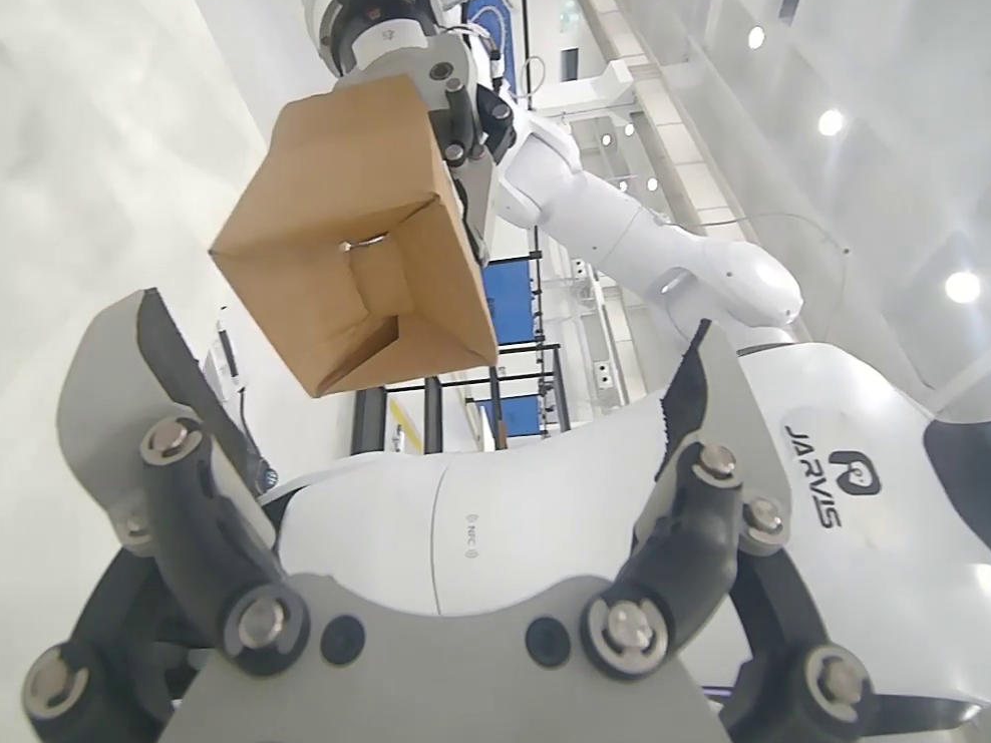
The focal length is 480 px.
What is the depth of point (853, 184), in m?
4.085
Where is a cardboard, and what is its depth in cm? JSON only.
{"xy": [352, 273], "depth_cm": 18.7}
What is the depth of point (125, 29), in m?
0.389
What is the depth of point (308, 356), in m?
0.195
